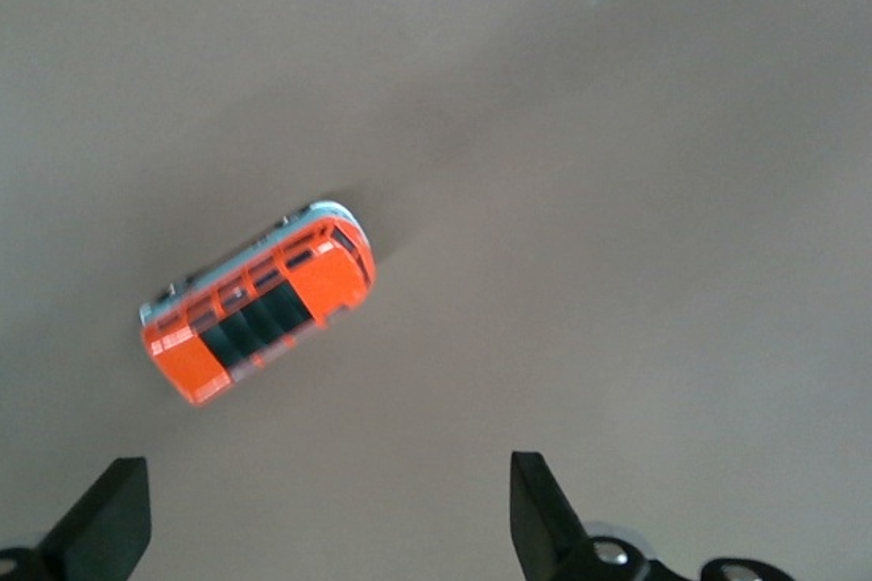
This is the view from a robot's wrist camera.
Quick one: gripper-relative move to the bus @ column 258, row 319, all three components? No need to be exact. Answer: Left 4 cm, up 1 cm and forward 13 cm.
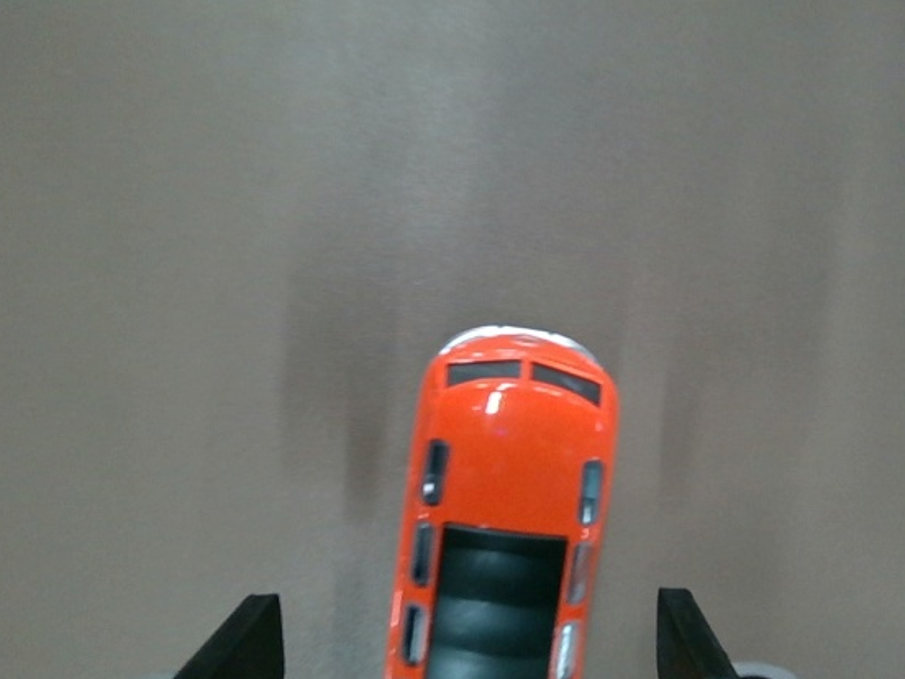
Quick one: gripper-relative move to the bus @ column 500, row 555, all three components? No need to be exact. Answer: Right 1 cm, up 2 cm and back 2 cm.
